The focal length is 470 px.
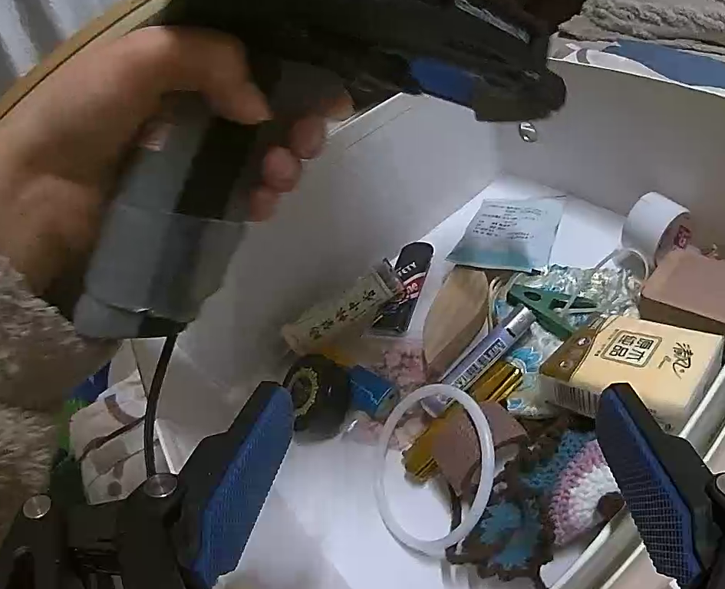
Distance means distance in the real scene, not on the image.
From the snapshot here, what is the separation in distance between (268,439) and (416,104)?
27.3 cm

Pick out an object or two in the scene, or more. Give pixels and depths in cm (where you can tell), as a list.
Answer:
- white tape roll (656,222): 23.7 cm
- white ring (434,471)
- tan carton (635,363): 17.5 cm

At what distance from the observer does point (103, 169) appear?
0.400 ft

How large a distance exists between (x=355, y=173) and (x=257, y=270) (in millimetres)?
92

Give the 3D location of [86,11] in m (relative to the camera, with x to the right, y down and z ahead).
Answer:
(-0.496, -0.454, 0.599)

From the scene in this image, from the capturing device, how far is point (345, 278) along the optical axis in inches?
13.72

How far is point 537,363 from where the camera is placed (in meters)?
0.240

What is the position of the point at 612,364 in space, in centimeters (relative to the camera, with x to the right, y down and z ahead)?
(10.5, 3.2, 18.1)

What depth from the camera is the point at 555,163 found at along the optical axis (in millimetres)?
331

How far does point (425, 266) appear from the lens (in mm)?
335

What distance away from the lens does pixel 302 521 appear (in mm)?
246

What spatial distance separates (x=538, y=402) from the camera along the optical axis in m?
0.221

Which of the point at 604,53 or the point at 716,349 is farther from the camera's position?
the point at 604,53

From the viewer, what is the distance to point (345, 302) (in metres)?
0.307

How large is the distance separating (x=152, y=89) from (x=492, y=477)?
18.5cm

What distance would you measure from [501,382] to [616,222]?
16.0cm

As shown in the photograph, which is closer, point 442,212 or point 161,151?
point 161,151

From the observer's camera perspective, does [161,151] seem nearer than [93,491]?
Yes
